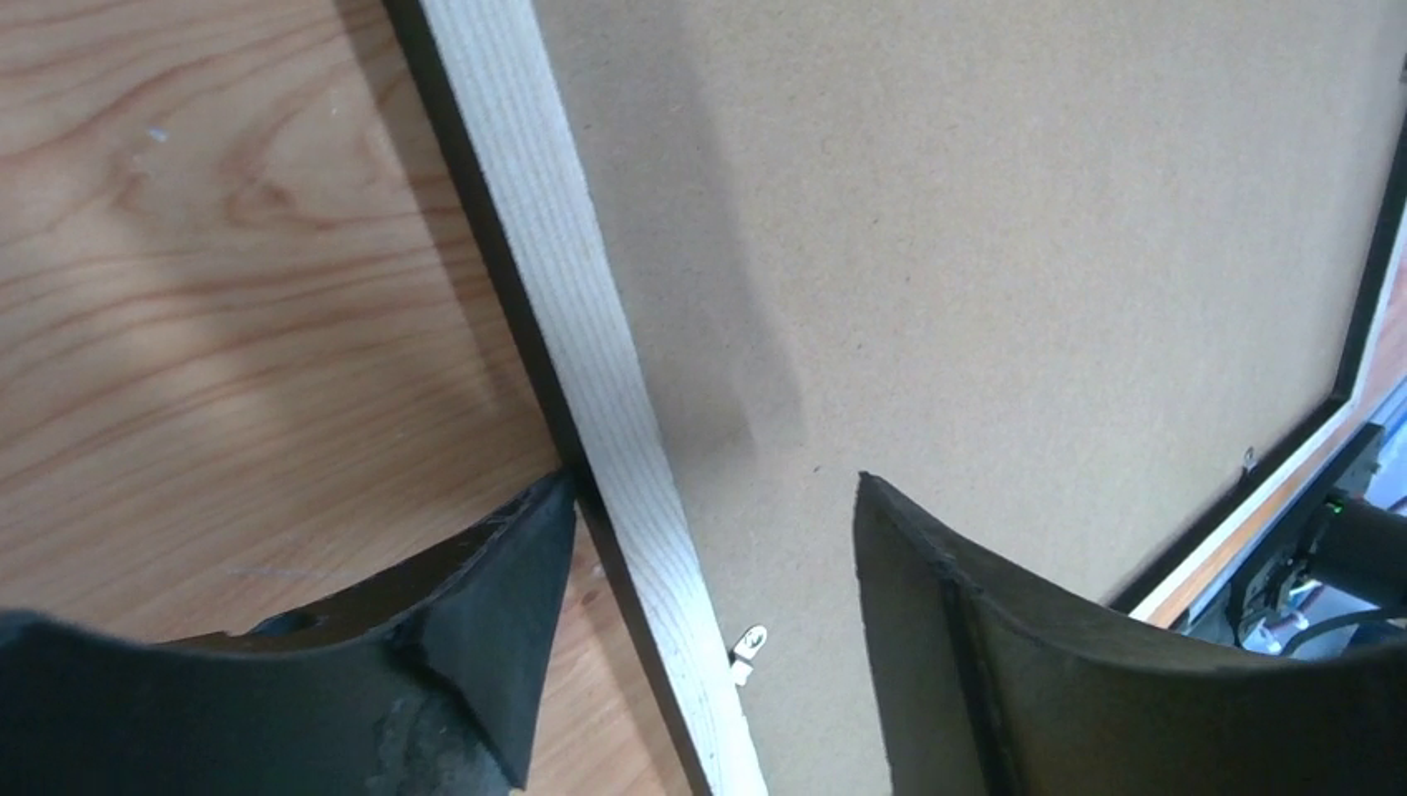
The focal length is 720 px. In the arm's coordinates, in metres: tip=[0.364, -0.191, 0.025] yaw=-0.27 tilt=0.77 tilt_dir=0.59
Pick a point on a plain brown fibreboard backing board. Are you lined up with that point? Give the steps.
Plain brown fibreboard backing board: at (989, 219)
Going straight down, the gripper lands at: (678, 466)
Gap right in the image ~ 0.099 m
Gap up in the image ~ 0.051 m
Image right, in the arm's axes = (cos(yaw), sin(yaw)) = (cos(-0.27), sin(-0.27)) = (0.964, -0.267)
Image up, in the arm's axes = (-sin(yaw), cos(yaw)) = (0.267, 0.964)
Move = gap right * image right + gap up * image up = 0.099 * (0.964, -0.267) + 0.051 * (0.267, 0.964) = (0.109, 0.023) m
Target = tip + move = (0.364, -0.191) + (0.109, 0.023) = (0.473, -0.168) m
Distance to move = sqrt(0.109**2 + 0.023**2) = 0.111 m
Lined up (within 0.02 m)? 0.111 >= 0.02, so no
